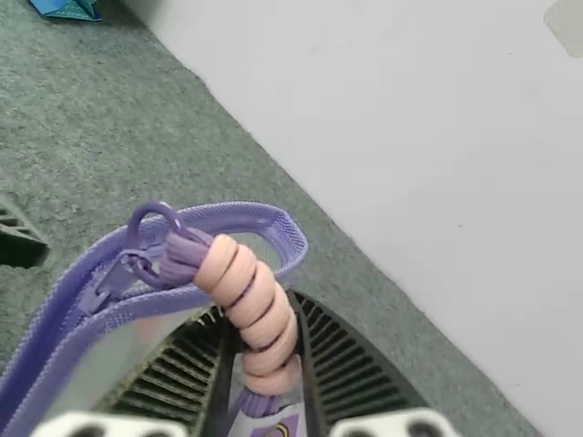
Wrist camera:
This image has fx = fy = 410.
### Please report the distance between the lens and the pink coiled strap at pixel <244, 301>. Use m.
approx. 0.100 meters

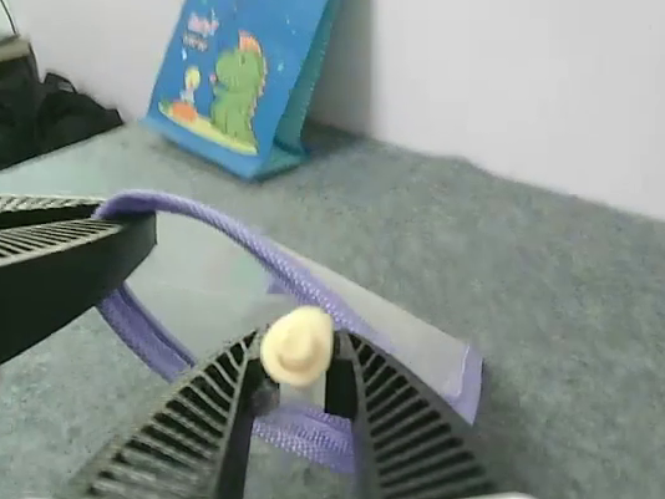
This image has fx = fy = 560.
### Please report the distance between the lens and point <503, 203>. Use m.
approx. 0.474 meters

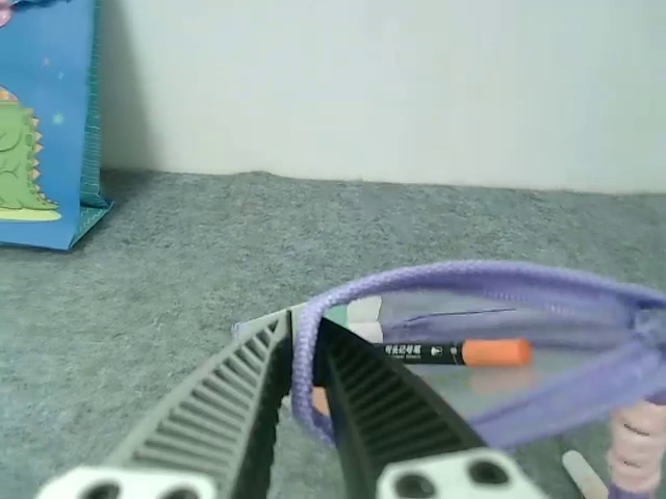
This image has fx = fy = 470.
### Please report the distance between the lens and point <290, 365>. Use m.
approx. 0.121 meters

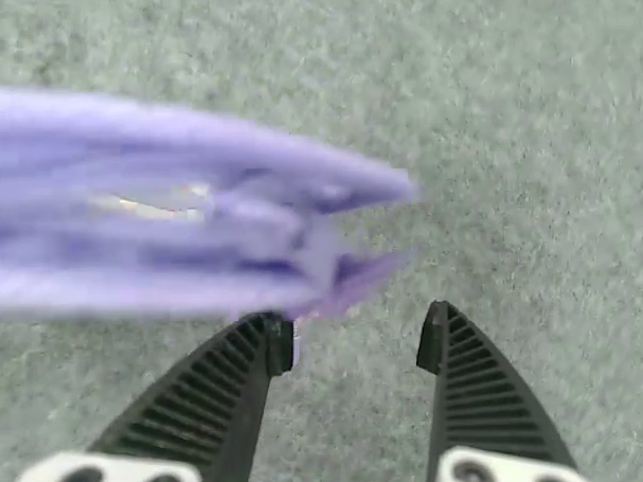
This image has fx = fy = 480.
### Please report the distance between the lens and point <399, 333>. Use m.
approx. 0.267 meters

